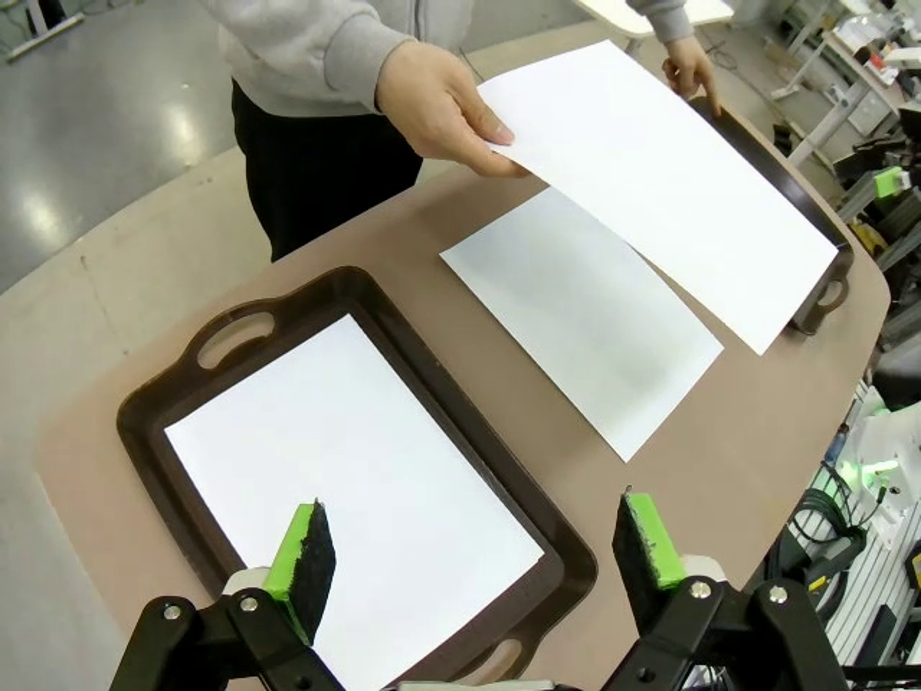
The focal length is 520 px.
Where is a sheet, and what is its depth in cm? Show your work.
Pixel: (602, 324)
Edge pixels: (505, 216), (675, 406)
Size in the image = sqrt((675 - 505)^2 + (406 - 216)^2) = 255 px
Physical size: about 29.3 cm
Depth = focal length * physical size / size in the image = 520 * 29.3 / 255 = 59.7 cm
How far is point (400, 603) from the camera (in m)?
0.409
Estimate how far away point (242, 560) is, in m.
0.396
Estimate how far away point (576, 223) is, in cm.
61.4
